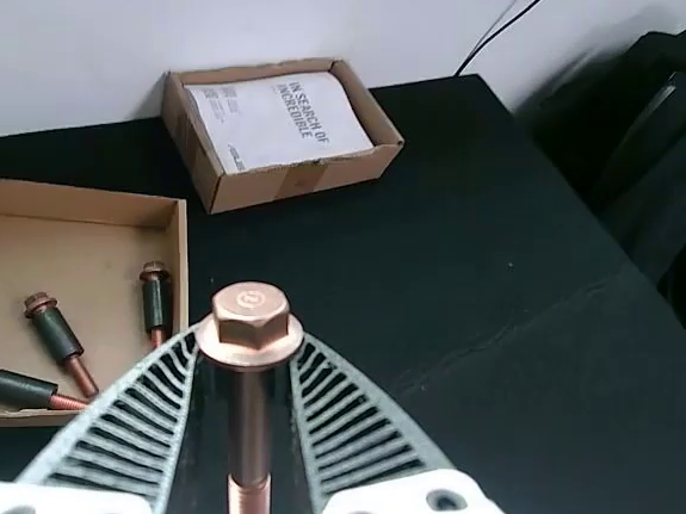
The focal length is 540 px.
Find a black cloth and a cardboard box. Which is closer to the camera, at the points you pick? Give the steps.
Black cloth: at (459, 274), depth ≈ 52.7 cm
Cardboard box: at (223, 191), depth ≈ 45.8 cm
Depths: 45.8 < 52.7
Closer to the camera: cardboard box
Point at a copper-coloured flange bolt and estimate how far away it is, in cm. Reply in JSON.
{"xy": [61, 342], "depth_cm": 37.1}
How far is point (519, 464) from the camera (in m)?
0.433
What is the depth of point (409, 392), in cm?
43.8
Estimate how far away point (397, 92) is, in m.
0.657
